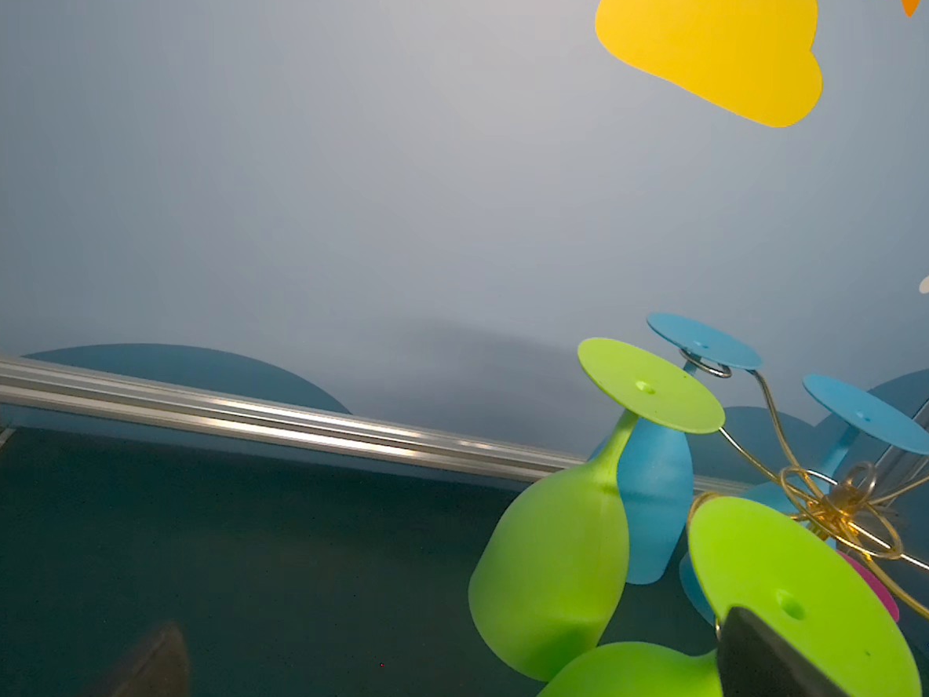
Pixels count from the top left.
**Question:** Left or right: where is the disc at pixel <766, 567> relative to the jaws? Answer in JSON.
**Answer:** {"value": "right"}

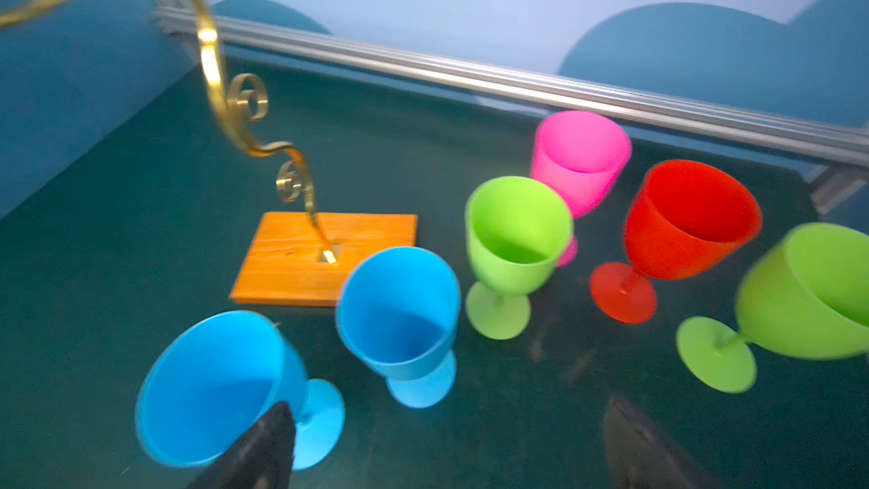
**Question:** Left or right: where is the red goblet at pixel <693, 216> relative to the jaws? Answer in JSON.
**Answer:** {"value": "right"}

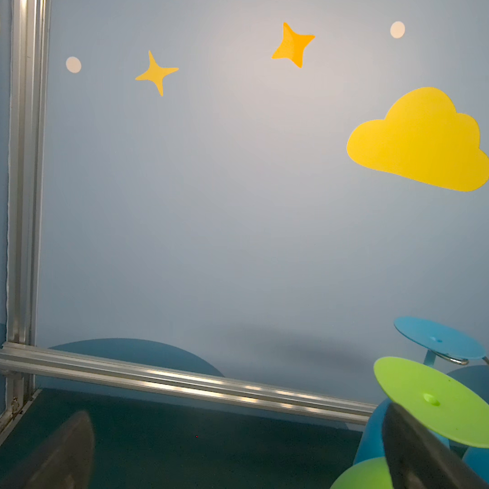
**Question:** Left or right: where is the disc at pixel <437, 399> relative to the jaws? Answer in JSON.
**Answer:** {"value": "right"}

